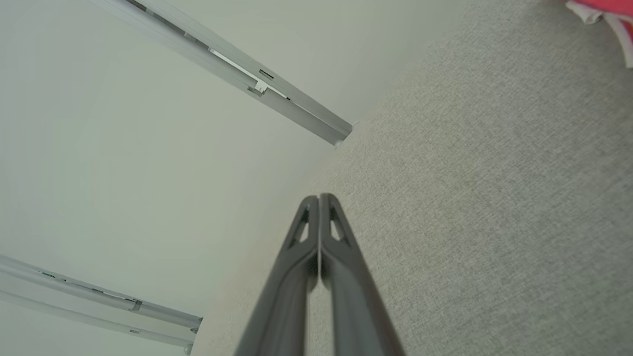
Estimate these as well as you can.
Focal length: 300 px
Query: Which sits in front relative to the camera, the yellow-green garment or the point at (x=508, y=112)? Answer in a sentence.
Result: I don't see any yellow-green garment in this image.
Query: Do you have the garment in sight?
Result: yes
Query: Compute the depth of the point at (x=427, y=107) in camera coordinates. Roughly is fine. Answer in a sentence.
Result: The point at (x=427, y=107) has a depth from the camera of 28 centimetres.
